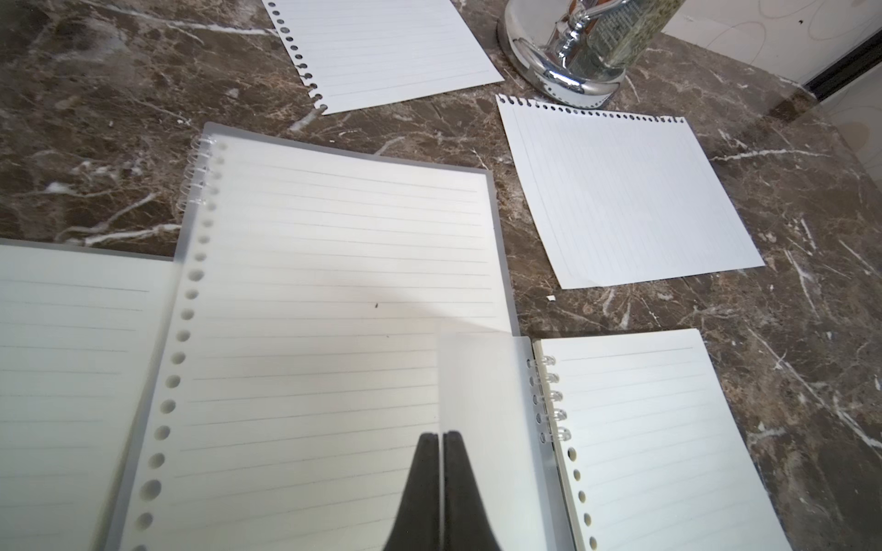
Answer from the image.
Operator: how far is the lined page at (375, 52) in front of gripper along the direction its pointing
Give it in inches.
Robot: 9.8 inches from the fingertips.
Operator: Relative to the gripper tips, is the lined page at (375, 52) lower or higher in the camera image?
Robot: The lined page at (375, 52) is higher in the camera image.
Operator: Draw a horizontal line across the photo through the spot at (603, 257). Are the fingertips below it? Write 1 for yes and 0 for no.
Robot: 1.
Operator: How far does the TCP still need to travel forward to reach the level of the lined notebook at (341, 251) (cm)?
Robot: Close to 10.6 centimeters.
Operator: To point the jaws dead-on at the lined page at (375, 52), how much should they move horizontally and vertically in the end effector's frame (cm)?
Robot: It's 5.2 centimeters left and 12.6 centimeters up in the gripper's frame.
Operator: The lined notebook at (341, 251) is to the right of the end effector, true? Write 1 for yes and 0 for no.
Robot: 0
